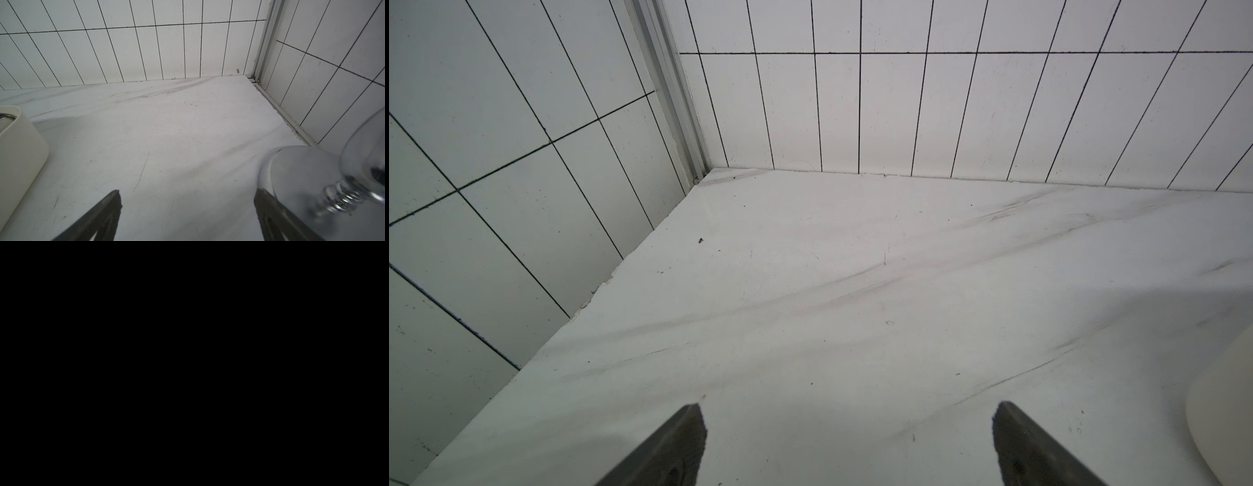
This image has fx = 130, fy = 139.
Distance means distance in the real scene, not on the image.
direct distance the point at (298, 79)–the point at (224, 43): 21.9 centimetres
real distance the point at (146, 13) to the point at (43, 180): 39.5 centimetres
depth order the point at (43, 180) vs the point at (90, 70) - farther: the point at (90, 70)
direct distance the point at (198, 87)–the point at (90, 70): 34.5 centimetres
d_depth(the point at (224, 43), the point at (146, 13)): 5.6 centimetres
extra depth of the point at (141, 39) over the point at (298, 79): 5.8 centimetres
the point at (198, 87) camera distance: 40.6 centimetres
